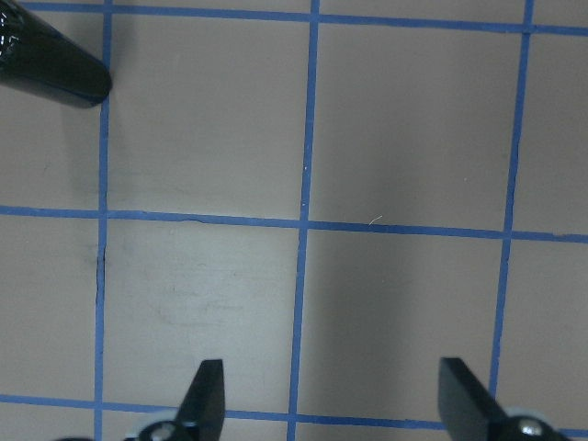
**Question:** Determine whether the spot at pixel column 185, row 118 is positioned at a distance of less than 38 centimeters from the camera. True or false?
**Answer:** False

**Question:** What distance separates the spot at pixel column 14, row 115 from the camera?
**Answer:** Around 50.4 centimeters

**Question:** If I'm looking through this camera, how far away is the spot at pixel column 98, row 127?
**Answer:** Around 50.3 centimeters

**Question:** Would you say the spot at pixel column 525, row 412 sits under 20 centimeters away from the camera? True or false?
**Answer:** False

